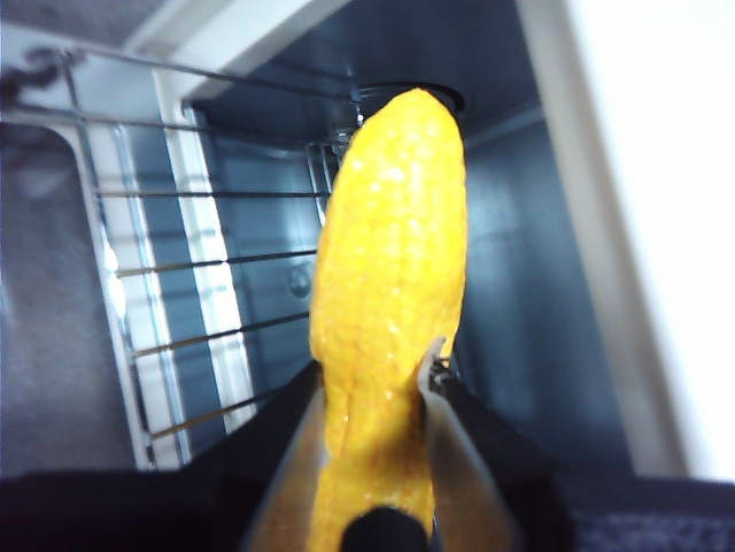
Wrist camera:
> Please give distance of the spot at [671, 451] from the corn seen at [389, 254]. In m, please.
0.071m
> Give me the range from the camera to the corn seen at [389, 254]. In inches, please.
4.5in
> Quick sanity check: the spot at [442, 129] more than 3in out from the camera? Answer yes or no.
yes
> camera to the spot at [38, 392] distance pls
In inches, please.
7.4in
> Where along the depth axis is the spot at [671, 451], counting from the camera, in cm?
10.6cm
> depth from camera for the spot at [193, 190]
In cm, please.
22.1cm
